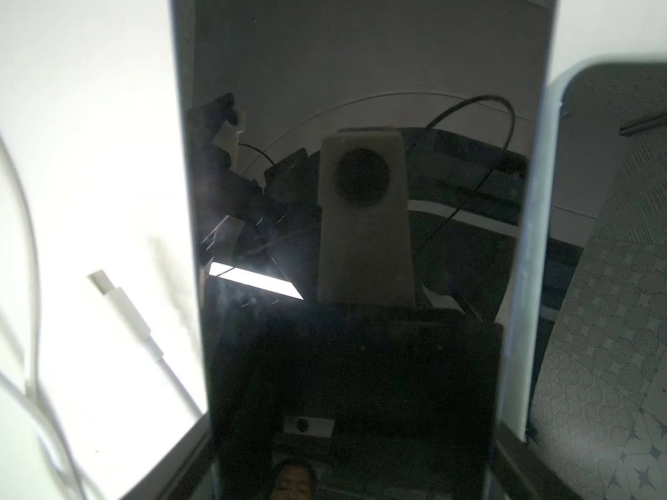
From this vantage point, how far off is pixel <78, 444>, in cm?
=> 12.2 cm
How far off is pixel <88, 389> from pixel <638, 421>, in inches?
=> 41.3 in
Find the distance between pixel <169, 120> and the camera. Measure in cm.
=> 10.3 cm
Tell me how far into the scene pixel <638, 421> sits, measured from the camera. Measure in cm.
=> 65.3 cm
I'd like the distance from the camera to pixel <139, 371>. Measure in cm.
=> 11.5 cm
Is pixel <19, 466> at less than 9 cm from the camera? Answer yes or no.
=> no
